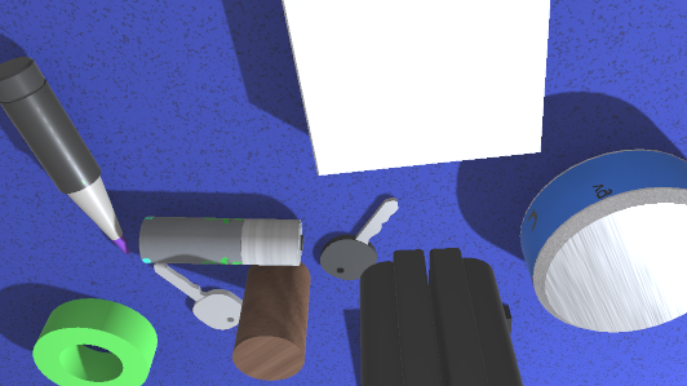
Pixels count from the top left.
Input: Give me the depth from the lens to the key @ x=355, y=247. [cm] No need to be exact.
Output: 29
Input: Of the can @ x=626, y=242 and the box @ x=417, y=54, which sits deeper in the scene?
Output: can
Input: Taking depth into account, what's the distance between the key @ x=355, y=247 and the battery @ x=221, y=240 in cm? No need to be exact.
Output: 6
